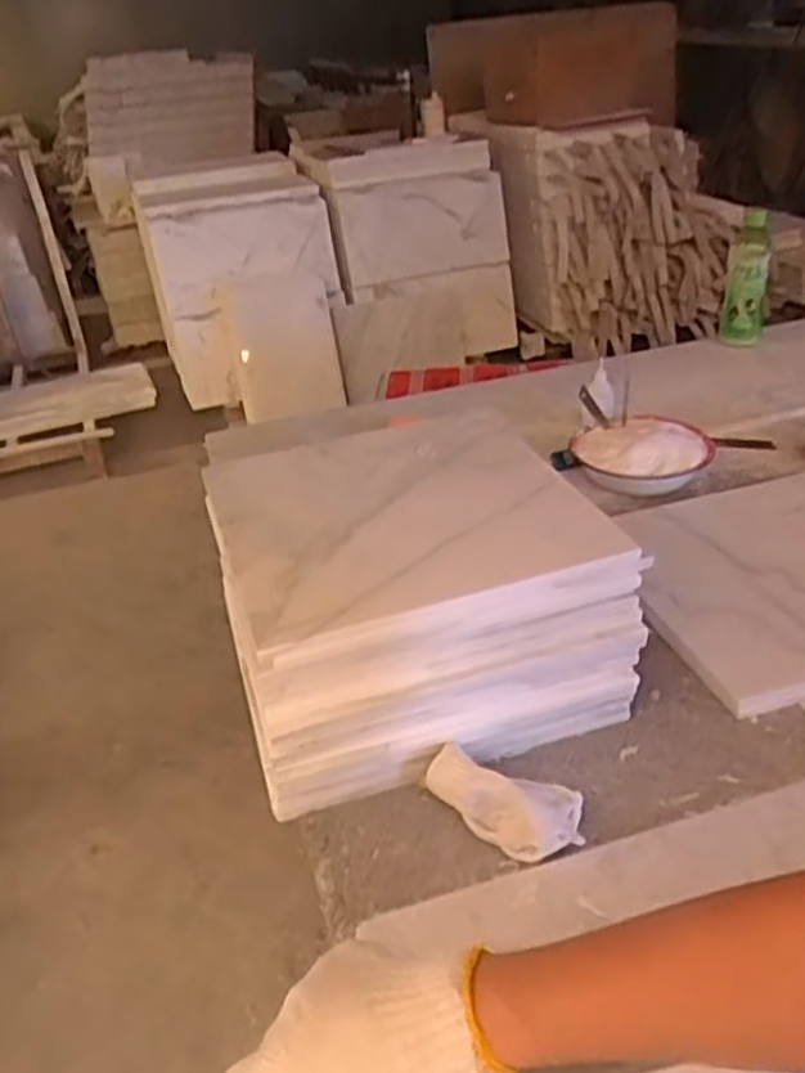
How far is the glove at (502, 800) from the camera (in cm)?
63.0
